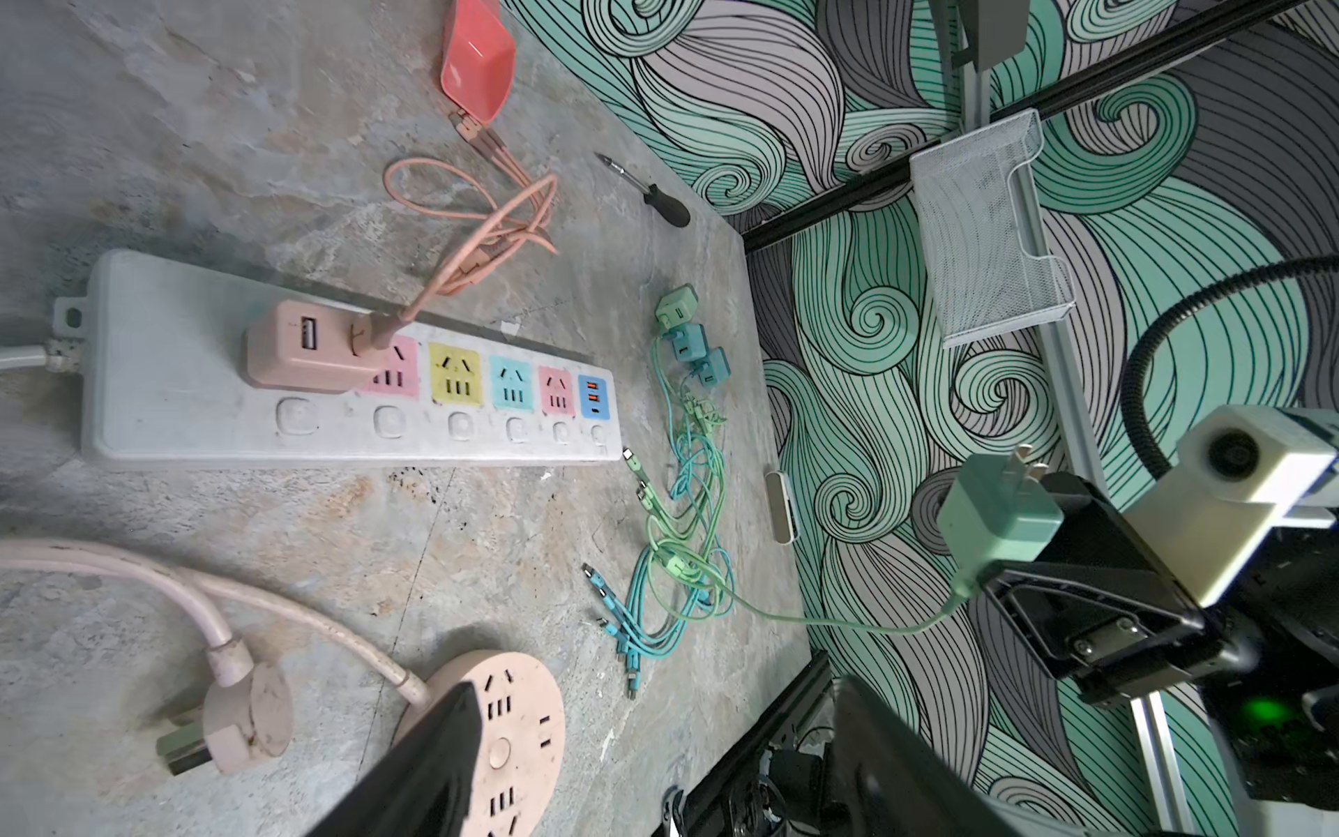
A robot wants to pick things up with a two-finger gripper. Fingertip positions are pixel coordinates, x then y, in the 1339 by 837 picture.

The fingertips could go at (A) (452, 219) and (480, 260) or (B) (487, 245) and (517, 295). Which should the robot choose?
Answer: A

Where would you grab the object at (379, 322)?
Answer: [[452, 209], [491, 258]]

